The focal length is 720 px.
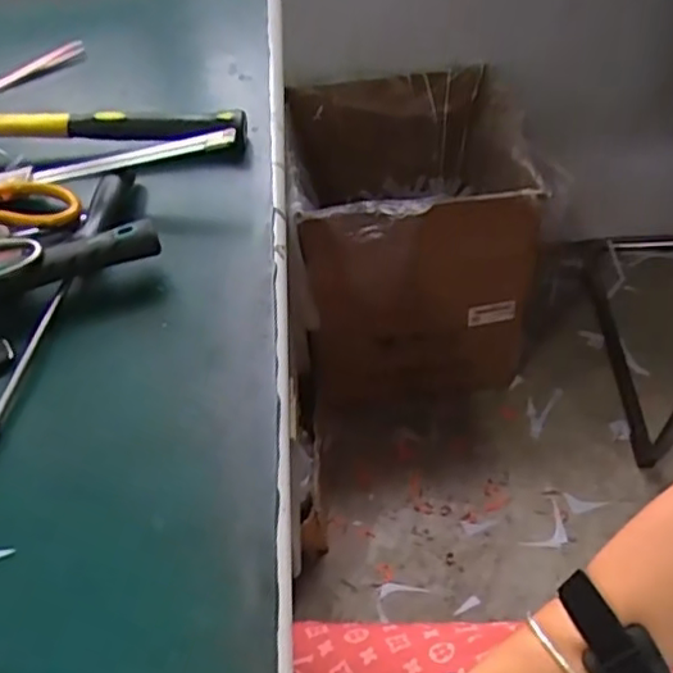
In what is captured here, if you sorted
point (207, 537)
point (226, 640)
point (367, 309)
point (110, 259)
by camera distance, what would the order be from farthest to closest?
1. point (367, 309)
2. point (110, 259)
3. point (207, 537)
4. point (226, 640)

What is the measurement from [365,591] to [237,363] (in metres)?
0.783

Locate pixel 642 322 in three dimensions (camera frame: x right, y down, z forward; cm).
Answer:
(62.9, -2.8, 147.2)

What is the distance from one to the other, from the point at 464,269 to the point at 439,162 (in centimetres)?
34.5

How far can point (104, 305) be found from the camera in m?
0.491

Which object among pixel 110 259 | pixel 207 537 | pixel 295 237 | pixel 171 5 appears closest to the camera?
pixel 207 537

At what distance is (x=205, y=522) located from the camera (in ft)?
1.229

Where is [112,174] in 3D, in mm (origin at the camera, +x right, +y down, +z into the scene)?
(-168, -121, 544)

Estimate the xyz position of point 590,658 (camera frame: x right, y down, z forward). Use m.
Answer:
(0.129, 0.164, 0.359)

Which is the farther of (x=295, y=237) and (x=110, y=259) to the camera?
(x=295, y=237)

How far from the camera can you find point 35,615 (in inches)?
13.65

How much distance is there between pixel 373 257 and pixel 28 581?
2.557 ft

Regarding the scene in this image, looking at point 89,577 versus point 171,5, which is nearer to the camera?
point 89,577

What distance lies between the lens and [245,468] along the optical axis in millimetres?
393

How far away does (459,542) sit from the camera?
1.163m

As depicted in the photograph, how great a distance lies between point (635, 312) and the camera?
4.890 ft

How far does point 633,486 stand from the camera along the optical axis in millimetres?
1219

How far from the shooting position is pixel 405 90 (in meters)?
1.257

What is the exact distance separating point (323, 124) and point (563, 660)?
1.061m

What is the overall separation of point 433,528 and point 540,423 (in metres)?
0.299

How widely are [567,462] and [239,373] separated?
0.975m

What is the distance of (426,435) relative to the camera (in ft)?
4.223

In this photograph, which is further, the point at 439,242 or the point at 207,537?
the point at 439,242
